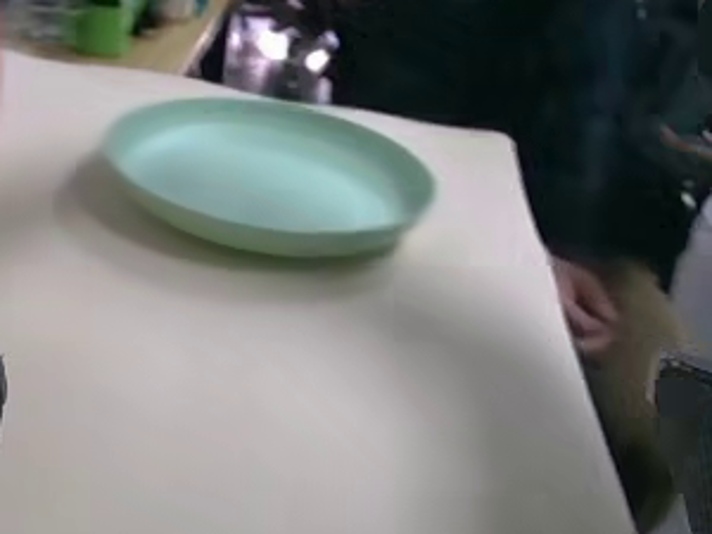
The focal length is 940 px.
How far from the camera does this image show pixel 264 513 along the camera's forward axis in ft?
1.03

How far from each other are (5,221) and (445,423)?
0.801 ft

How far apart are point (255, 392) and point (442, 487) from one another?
83mm

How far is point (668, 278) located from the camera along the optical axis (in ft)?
3.33

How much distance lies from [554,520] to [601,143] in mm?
642

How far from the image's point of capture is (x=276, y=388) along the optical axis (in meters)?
0.38

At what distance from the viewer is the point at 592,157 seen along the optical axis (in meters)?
0.93

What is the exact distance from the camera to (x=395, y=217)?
55.6 centimetres

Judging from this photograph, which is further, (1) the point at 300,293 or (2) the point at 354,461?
(1) the point at 300,293

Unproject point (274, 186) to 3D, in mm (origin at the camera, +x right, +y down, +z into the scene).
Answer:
(-50, -48, 567)

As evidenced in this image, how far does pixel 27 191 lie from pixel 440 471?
0.28 metres

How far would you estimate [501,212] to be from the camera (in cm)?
60.0

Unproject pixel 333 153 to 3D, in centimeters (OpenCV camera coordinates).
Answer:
(-1.6, -7.5, 62.8)

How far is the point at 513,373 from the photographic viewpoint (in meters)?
0.43

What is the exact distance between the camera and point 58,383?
35.5cm

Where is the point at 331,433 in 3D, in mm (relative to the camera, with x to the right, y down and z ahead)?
(-10, 65, 364)

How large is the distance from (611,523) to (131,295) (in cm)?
22.5

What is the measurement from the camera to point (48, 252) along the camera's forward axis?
443 mm

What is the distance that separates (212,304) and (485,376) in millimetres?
127
